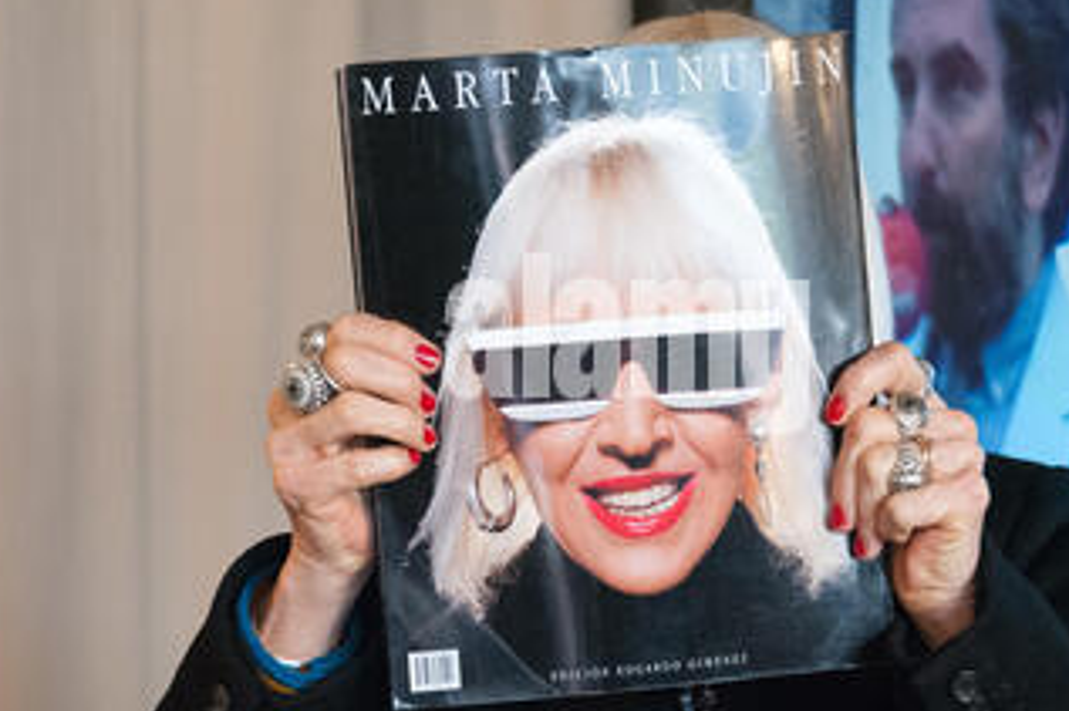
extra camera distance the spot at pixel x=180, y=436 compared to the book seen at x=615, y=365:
105.2 cm
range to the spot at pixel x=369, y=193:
117.3 cm
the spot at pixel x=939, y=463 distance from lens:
117.8 cm
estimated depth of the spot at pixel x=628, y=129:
118.1 cm
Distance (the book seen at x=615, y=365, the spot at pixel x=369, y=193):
13.9 cm
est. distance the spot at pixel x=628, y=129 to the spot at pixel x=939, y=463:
21.2 cm
